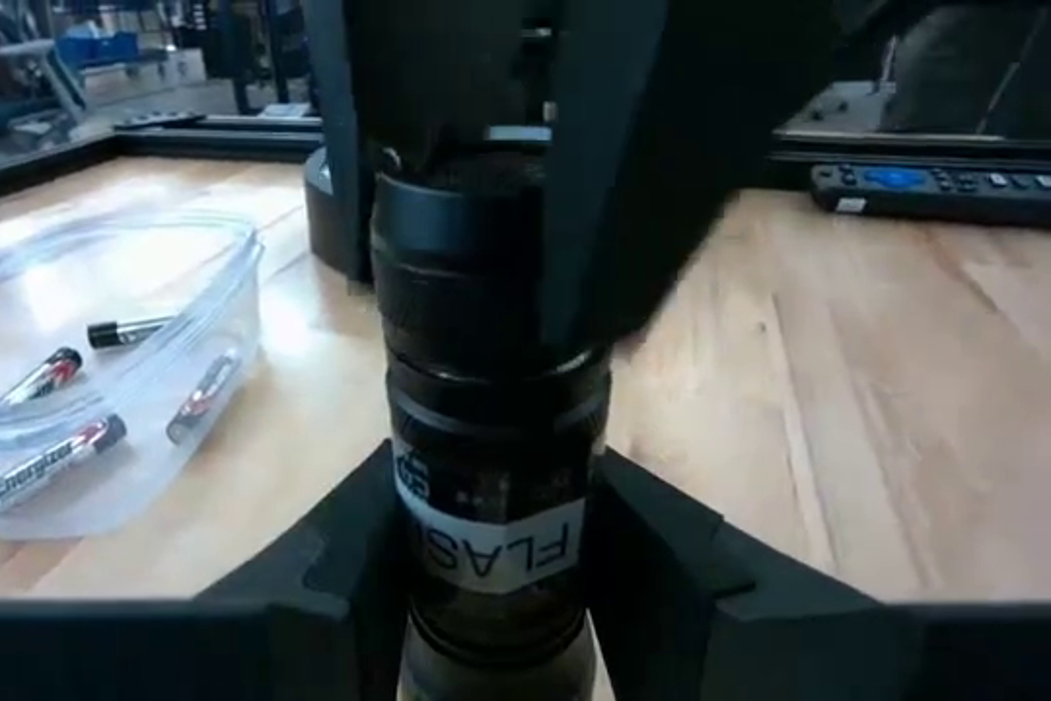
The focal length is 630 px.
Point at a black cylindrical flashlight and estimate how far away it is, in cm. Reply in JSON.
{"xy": [499, 398], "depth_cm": 6.8}
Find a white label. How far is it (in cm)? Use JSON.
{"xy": [491, 557], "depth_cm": 7.6}
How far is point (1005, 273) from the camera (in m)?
0.279
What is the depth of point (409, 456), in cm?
7.6
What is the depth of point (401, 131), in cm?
7.0
